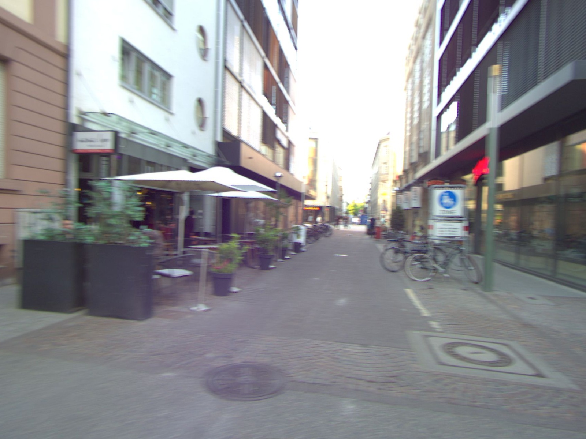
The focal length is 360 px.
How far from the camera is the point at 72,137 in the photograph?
26.0 ft

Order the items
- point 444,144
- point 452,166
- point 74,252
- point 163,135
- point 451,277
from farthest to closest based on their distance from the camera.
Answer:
1. point 444,144
2. point 452,166
3. point 163,135
4. point 451,277
5. point 74,252

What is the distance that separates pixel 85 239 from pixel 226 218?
13.5 metres

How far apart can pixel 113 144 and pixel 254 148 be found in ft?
49.8

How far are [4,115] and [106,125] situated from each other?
2.83m

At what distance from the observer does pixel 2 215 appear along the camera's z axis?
6419mm

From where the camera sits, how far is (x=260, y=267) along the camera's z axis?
9788mm

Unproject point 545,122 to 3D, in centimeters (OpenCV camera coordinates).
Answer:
(665, -248, 990)

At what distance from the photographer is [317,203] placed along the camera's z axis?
73245 millimetres

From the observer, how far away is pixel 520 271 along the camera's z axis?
990 cm

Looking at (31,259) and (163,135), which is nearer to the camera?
(31,259)

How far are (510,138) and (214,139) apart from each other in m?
11.3

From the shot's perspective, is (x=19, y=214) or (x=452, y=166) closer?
(x=19, y=214)

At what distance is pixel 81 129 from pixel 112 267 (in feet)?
15.0

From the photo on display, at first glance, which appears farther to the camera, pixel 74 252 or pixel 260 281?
pixel 260 281

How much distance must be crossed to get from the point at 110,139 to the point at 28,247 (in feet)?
11.7

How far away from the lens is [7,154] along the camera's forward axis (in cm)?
657

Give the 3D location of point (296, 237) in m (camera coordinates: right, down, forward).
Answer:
(0.14, 0.83, 16.97)

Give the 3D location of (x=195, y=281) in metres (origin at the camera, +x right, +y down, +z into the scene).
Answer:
(-2.12, 1.30, 7.71)

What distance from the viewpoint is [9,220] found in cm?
656

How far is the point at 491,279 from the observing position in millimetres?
8554

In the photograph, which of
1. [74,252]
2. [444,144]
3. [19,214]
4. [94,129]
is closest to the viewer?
[74,252]

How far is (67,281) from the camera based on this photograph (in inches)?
193
